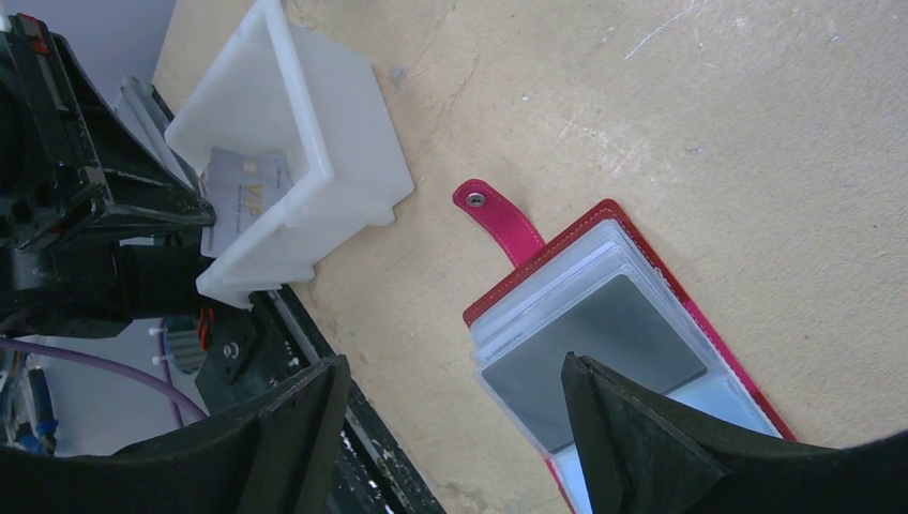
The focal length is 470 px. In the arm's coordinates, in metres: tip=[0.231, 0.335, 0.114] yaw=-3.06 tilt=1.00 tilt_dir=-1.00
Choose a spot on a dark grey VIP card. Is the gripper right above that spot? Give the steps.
Dark grey VIP card: pixel (613, 329)
Where the gripper would land: (555, 355)
Offset right in the picture ~ 0.026 m
Offset up in the picture ~ 0.013 m
Picture right, in the arm's axes = (cos(yaw), sin(yaw)) = (cos(-3.06), sin(-3.06)) = (-0.997, -0.082)
Picture up, in the arm's axes = (-sin(yaw), cos(yaw)) = (0.082, -0.997)
Move = offset right * picture right + offset up * picture up = 0.026 * (-0.997, -0.082) + 0.013 * (0.082, -0.997) = (-0.025, -0.015) m
Target = tip + move = (0.231, 0.335) + (-0.025, -0.015) = (0.206, 0.320) m
Distance to move = sqrt((-0.025)**2 + (-0.015)**2) = 0.029 m
Lined up (within 0.02 m)? 0.029 >= 0.02, so no
